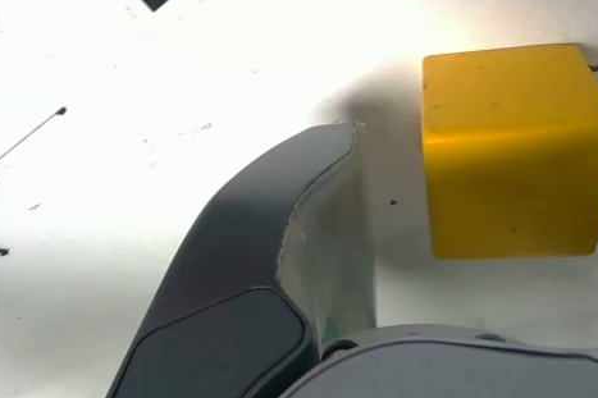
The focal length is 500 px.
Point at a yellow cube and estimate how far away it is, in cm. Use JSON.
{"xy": [520, 123], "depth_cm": 10.4}
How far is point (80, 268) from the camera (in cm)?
21.2
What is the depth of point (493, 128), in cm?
10.5
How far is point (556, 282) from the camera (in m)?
0.189
